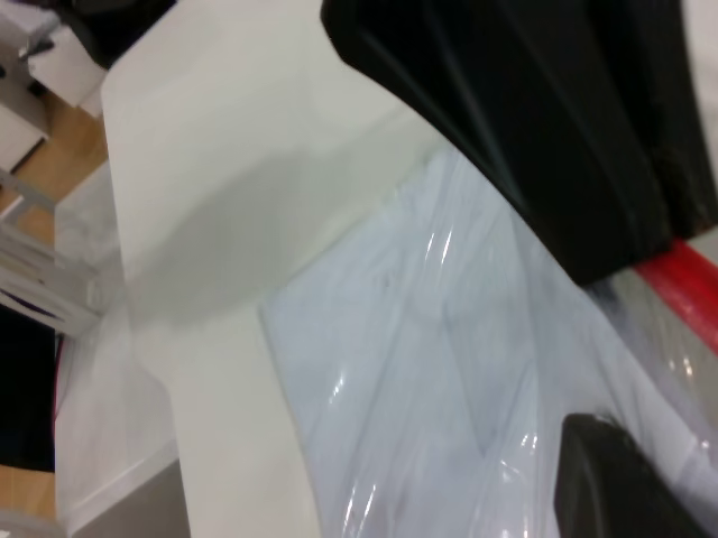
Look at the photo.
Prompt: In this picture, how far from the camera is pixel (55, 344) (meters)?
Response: 1.175 meters.

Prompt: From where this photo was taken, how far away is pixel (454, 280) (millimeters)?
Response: 325 millimeters.

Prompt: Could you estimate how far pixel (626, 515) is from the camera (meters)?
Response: 0.092 meters.

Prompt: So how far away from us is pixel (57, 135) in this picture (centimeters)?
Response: 278.0 centimeters.

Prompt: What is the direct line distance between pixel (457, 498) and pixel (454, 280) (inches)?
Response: 4.0 inches.

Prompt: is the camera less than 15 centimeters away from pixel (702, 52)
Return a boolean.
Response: False

